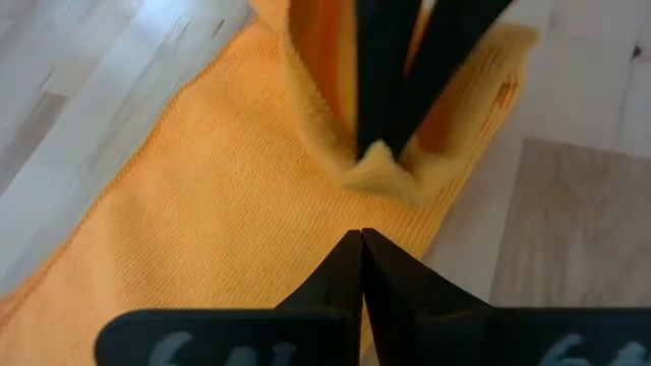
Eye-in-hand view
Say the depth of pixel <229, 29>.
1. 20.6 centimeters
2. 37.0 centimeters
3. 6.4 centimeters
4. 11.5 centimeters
1

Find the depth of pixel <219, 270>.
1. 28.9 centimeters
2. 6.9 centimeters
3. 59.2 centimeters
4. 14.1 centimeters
4

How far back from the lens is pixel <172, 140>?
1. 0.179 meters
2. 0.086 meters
1

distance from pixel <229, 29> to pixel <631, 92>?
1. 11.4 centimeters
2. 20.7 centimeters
2

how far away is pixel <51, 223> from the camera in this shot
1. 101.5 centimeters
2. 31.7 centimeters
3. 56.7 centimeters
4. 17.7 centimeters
4

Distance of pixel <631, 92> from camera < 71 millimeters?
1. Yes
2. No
2

